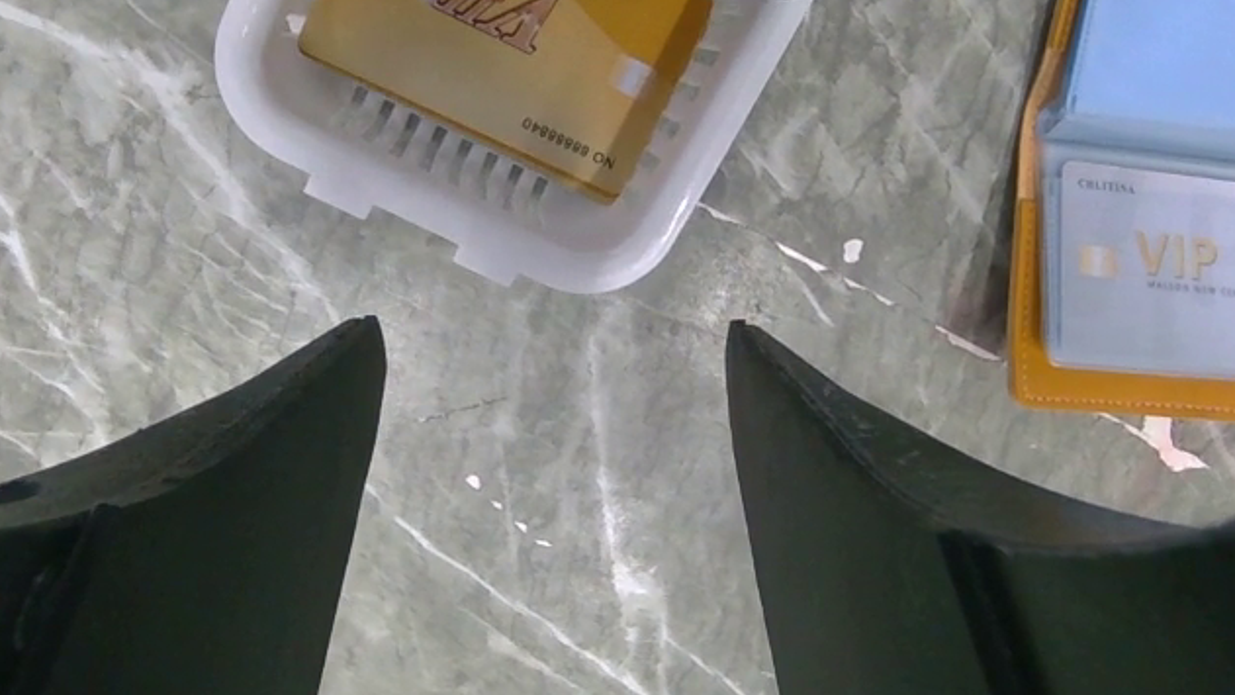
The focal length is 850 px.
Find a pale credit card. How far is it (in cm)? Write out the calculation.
Position in the image: (1190, 267)
Edges: (1188, 374), (1205, 179)
Size in pixels = sqrt((1205 - 1188)^2 + (374 - 179)^2) = 196 px
Actual size: about 5.6 cm
Distance from the camera = focal length * actual size / size in pixels = 850 * 5.6 / 196 = 24.3 cm
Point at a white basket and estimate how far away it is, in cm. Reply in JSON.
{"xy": [384, 159], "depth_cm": 18.3}
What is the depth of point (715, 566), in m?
0.26
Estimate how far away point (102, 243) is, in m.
0.22
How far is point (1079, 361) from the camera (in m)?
0.23
